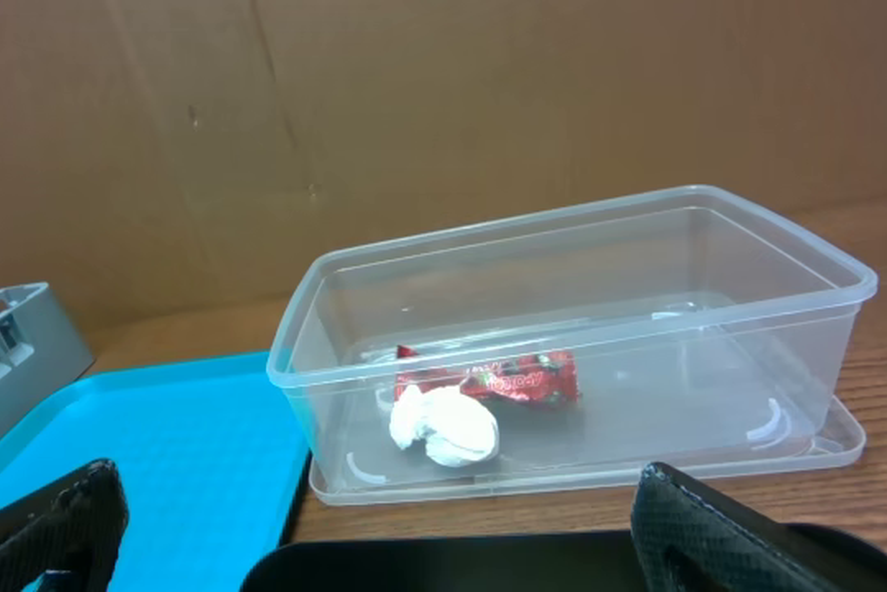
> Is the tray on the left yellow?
No, it's bright blue.
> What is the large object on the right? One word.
Container
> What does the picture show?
A clear plastic container holding a shiny red wrapped item and a crumpled white item sits on a wooden surface beside a blue tray, with dark gripper fingers at the bottom edge.
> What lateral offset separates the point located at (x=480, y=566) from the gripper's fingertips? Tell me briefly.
From here, 4.8 cm right.
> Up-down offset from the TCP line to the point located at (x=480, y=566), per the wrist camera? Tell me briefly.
14.8 cm down in the tool frame.
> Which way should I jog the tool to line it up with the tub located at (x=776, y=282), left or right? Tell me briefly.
Hmm, right.
